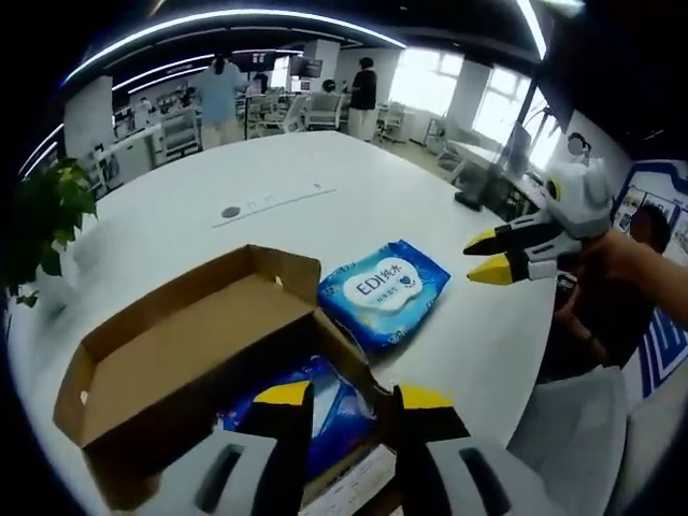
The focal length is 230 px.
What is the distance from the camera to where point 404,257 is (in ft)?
1.069

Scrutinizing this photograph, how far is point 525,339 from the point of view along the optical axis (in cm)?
30.5

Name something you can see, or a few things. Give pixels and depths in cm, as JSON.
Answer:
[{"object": "shoe box", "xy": [183, 361], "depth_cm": 13.6}]

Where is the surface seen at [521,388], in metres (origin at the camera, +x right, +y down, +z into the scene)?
(0.250, 0.162, 0.242)

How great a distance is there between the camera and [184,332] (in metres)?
0.176

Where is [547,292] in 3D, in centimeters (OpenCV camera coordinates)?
(47.8, 3.1, 41.1)

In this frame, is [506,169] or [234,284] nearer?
[234,284]

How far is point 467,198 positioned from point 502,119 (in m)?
3.951

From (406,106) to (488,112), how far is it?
1657mm

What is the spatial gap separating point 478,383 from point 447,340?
0.076m

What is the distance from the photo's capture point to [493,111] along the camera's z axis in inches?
102.71

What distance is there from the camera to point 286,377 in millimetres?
178

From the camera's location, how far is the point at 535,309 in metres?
0.361

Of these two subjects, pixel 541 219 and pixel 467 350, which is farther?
pixel 467 350

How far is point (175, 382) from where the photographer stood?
0.114 meters

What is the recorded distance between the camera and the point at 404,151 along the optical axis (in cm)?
347.7

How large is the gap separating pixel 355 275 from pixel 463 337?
0.585ft

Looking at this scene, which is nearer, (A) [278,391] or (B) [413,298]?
(A) [278,391]
